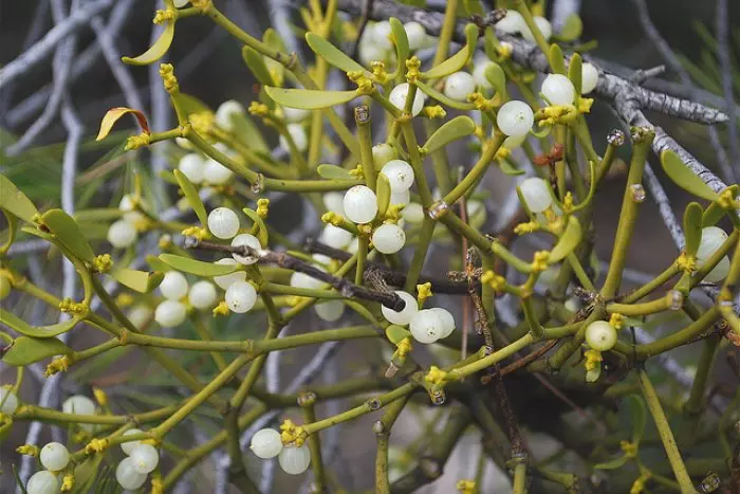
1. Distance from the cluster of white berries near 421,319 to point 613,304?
4.3 cm.
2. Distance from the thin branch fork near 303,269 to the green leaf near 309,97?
4.2 cm.
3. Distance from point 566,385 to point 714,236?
8.5 cm.
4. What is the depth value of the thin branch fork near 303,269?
26.0 cm.
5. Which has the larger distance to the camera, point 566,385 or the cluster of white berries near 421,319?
Point 566,385.
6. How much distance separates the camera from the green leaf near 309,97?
27.9 cm.
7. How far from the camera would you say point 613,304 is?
27.3 cm.
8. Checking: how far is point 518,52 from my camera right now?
35.7 cm.
